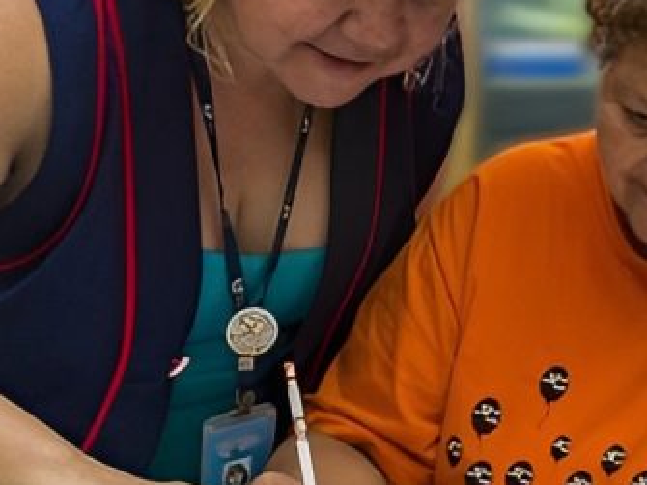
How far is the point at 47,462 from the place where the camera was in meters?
1.12

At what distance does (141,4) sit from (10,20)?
0.12 m

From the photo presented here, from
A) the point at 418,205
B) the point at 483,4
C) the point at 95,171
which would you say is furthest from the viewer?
the point at 483,4

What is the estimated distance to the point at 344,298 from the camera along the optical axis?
1.50 meters

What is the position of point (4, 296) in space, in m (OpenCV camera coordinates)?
(-0.24, 0.04, 1.35)

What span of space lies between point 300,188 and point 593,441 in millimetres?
319

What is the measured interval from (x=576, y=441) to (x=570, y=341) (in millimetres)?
88

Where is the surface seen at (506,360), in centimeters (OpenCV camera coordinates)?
(15, 9, 144)

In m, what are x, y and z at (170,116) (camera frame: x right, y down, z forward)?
(-0.11, -0.09, 1.36)

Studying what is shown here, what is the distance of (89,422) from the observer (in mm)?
1377

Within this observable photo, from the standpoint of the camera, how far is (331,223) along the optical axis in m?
1.48

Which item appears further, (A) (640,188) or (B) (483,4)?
(B) (483,4)

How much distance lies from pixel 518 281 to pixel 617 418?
0.15 m

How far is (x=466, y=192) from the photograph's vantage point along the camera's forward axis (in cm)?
152

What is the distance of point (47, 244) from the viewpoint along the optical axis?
1.34 metres

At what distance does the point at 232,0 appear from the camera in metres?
1.37

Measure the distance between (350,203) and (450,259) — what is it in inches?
3.8

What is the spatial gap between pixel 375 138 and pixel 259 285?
0.17 metres

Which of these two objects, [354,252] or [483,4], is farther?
[483,4]

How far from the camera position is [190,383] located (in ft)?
4.64

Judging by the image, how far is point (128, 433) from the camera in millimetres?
1383

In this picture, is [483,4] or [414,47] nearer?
[414,47]

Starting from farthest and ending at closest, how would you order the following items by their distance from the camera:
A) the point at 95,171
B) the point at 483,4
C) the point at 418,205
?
the point at 483,4
the point at 418,205
the point at 95,171
